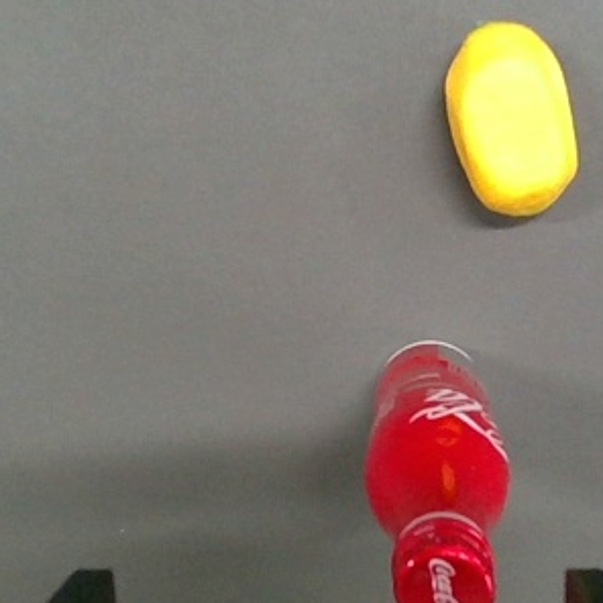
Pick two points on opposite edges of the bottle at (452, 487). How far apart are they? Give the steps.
Physical size ≈ 4.6 cm
Edges: (367, 487), (506, 487)
Size in pixels = 506 − 367 = 139 px
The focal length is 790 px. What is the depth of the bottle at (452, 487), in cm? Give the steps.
Depth = focal length × physical size / size in pixels = 790 × 4.6 / 139 = 26.1 cm
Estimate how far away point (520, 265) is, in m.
0.377
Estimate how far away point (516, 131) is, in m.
0.326
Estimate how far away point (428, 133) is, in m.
0.365
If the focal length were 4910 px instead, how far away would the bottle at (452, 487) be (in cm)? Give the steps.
Depth = focal length × physical size / size in pixels = 4910 × 4.6 / 139 = 162.5 cm
